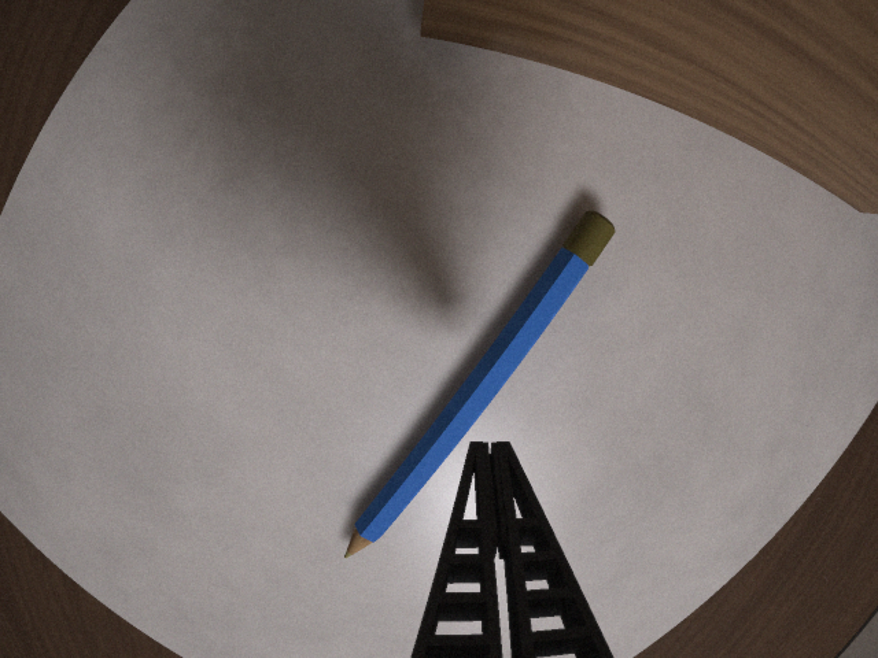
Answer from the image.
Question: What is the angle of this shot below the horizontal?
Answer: 75°

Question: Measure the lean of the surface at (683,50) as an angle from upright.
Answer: 0°

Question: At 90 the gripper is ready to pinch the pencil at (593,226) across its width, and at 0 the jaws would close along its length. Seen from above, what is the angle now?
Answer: 56°

